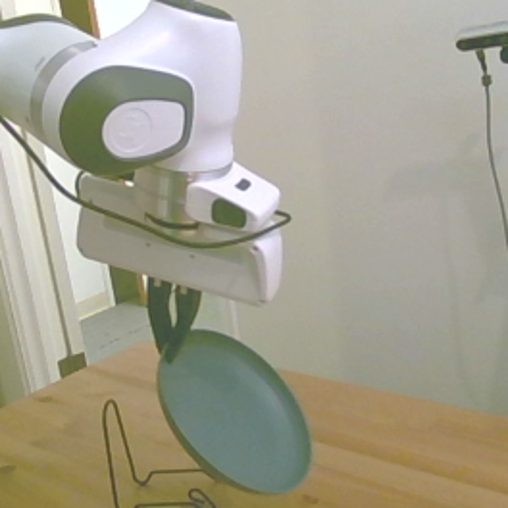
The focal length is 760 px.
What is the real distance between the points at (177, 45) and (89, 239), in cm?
22.8
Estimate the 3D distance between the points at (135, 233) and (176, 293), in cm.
7.0
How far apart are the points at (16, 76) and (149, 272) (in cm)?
21.8
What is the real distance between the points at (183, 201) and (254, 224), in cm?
6.4
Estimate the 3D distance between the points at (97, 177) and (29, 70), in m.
0.149
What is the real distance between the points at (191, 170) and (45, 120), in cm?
12.8
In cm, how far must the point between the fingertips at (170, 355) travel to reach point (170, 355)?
1.5
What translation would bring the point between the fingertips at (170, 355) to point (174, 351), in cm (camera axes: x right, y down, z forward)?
0.6, -0.6, -1.8
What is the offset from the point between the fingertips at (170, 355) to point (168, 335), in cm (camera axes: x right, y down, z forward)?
0.0, -2.1, -1.5
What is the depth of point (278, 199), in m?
0.681
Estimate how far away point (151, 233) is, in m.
0.700
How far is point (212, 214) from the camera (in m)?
0.647
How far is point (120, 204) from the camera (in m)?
0.694
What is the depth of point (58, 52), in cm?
56.9
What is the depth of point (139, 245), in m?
0.706
